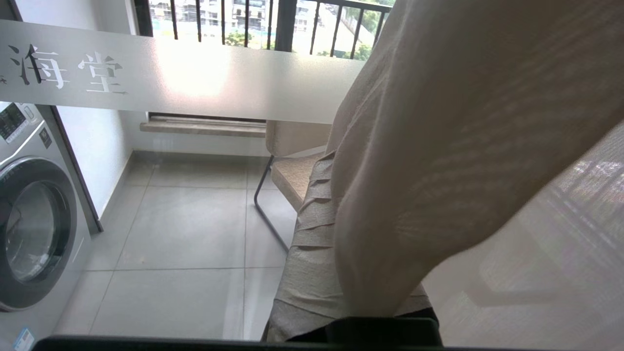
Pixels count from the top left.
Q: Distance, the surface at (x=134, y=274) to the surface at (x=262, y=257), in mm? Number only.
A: 567
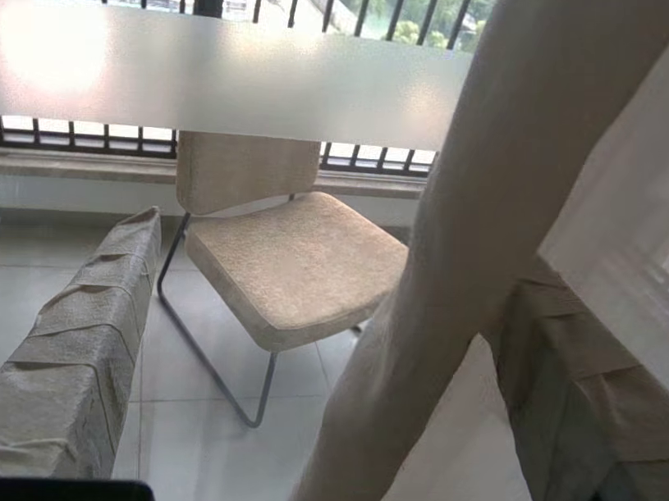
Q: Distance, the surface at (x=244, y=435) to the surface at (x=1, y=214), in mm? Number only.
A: 1184
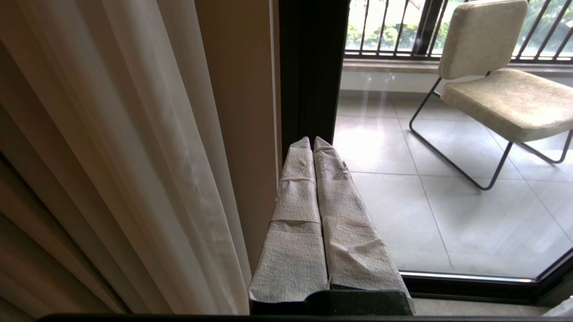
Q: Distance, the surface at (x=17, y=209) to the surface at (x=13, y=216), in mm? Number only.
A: 32
